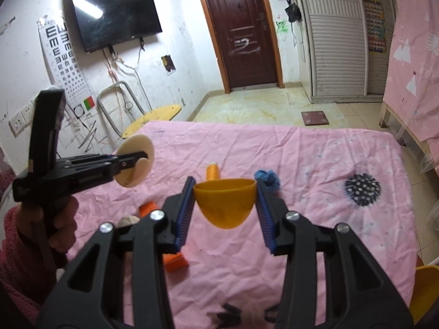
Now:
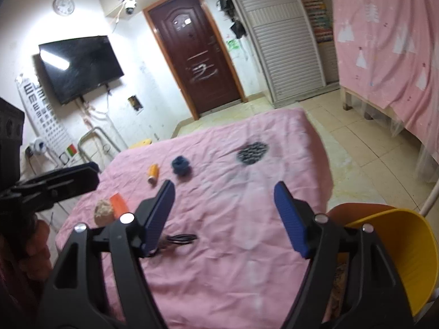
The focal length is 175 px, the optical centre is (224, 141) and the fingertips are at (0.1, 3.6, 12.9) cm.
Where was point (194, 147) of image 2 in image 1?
[276, 152]
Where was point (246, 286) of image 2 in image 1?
out of view
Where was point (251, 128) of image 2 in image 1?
[352, 148]
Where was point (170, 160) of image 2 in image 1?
[239, 162]
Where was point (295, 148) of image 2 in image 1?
[403, 196]
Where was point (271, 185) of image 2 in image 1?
[389, 245]
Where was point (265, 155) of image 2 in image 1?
[378, 198]
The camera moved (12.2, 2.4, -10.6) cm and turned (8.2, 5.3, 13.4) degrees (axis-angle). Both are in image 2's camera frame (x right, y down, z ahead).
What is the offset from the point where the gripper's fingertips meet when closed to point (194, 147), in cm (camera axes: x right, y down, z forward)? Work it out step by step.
Match in image 1: (276, 152)
Lens distortion: small
Corrected for the turn = (276, 152) rotated by (-8.2, -5.3, -13.4) degrees = (264, 166)
Disparity in x = 264 - 194 = 70 px
Pixels from centre = 264 - 224 = 40 px
Depth = (focal length * move right - pixels from centre * move ahead) / disparity = (175 * 12.2 - 40 * (-10.6)) / 70 = (2135 - (-424)) / 70 = 2559 / 70 = 36.6 cm
Right of the camera ~ -6.2 cm
Down from the camera ~ 1.1 cm
From the fingertips = (right, down, depth) - fingertips = (-6.2, 1.1, 36.6) - (0.1, 3.6, 12.9) = (-6.3, -2.5, 23.7) cm
Between the fingers? no
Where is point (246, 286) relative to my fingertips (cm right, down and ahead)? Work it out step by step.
Match in image 1: out of view, so can't triangulate
Estimated depth ~ 11.2 cm
Right of the camera ~ 1.9 cm
Down from the camera ~ 12.6 cm
From the fingertips = (right, down, depth) - fingertips = (1.9, 12.6, 11.2) - (0.1, 3.6, 12.9) = (1.8, 9.0, -1.7) cm
Between the fingers? no
